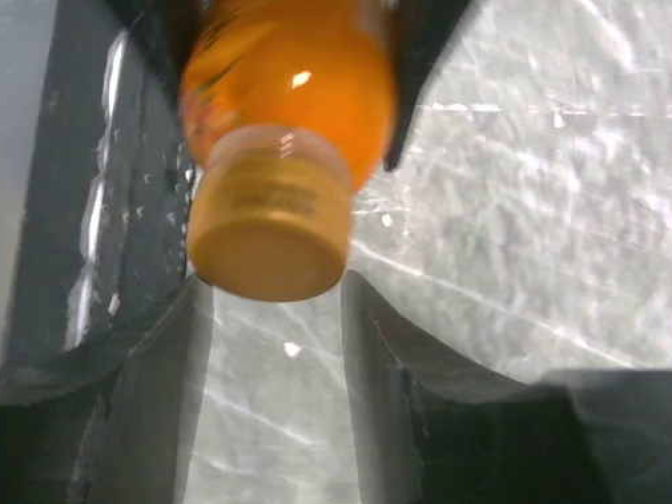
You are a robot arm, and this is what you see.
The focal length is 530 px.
is a 5.7 centimeters opening between the fingers wide enough for the cap at (270, 218)? Write 1 for yes and 0 for no.
1
Should the cap at (270, 218) go down or up in the frame in order to reach the bottle at (288, 88)?
up
